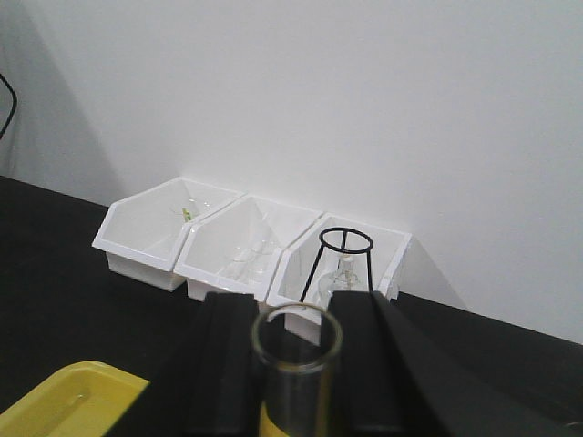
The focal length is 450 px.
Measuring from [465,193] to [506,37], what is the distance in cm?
23.1

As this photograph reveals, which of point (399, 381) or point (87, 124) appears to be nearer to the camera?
point (399, 381)

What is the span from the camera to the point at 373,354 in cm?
9.3

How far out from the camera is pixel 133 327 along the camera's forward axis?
0.647m

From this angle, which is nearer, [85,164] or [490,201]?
[490,201]

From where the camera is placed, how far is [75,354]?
1.923ft

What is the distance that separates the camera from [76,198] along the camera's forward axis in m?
1.066

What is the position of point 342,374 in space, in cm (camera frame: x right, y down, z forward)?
(1.0, 3.3, 8.8)

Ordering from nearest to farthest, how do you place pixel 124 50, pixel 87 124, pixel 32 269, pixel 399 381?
pixel 399 381 < pixel 32 269 < pixel 124 50 < pixel 87 124

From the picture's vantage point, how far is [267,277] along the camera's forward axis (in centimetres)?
64.9

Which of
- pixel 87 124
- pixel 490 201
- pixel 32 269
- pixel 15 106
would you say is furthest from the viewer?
pixel 15 106

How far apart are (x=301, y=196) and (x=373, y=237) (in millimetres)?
150

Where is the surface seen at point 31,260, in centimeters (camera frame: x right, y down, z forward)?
(-45.2, 9.8, 78.8)

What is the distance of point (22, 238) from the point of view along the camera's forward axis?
0.861 meters

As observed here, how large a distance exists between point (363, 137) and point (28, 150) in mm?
815

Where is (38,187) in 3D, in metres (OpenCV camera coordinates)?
(-0.615, -0.042, 1.104)

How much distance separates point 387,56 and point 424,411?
2.262 ft

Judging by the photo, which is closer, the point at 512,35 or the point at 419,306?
the point at 512,35

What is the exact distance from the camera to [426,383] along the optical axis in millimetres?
76

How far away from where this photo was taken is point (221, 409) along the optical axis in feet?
0.243

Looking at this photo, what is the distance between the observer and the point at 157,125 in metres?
0.910

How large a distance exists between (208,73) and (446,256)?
531 mm

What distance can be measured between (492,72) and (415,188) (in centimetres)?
20.4
